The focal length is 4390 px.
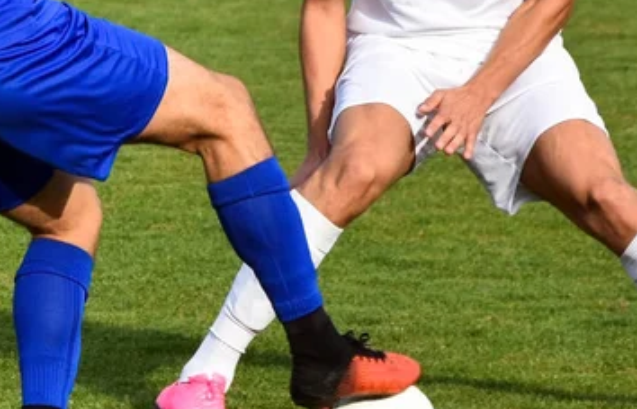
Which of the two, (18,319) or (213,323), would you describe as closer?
(18,319)

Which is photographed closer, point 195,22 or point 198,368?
point 198,368

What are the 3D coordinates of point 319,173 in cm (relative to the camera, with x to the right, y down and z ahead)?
(0, -8, 1209)

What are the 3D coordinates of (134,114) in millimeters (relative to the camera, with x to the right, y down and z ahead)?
(-394, -192, 9374)

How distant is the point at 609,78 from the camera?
997 inches

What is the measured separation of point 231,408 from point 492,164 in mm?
1005

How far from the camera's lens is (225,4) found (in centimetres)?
3078

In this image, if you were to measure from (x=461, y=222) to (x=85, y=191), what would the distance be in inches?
316

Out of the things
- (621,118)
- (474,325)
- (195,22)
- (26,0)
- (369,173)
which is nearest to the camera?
(26,0)

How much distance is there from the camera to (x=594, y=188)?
11861mm

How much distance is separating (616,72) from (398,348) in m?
12.0

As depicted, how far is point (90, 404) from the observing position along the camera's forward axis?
40.0 feet

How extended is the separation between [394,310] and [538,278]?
128 centimetres

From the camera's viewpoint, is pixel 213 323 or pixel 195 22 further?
pixel 195 22

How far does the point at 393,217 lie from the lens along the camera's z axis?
18.5 meters

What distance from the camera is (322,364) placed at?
32.0 ft

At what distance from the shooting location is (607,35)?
28.6 m

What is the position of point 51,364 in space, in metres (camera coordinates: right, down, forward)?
(-0.60, 0.36, 9.81)

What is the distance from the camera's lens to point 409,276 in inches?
634

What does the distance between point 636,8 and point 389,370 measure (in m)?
21.2

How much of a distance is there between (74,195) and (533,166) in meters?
2.29

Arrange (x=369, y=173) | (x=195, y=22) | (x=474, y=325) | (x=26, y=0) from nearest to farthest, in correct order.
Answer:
(x=26, y=0)
(x=369, y=173)
(x=474, y=325)
(x=195, y=22)

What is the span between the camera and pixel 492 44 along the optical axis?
41.2 feet
